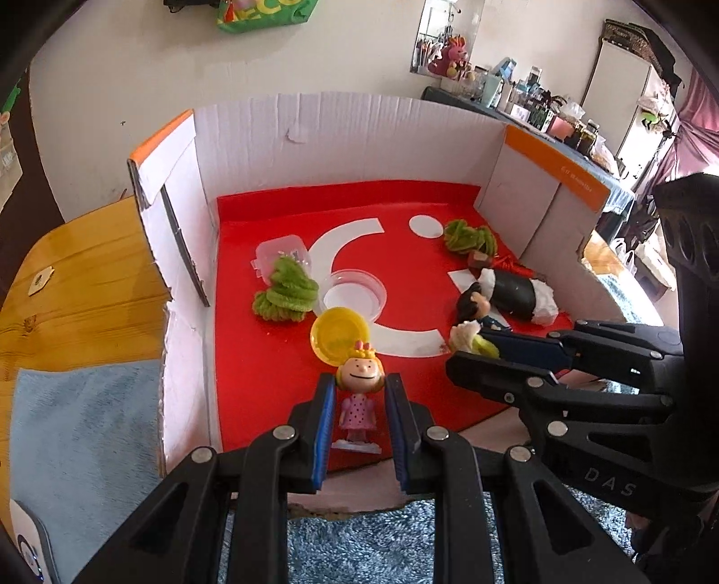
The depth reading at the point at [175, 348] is 10 centimetres.
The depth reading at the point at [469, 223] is 25 centimetres.
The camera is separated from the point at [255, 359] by 14 centimetres.
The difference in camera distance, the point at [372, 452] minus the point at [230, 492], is 4 centimetres.
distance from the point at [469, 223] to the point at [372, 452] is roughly 23 centimetres
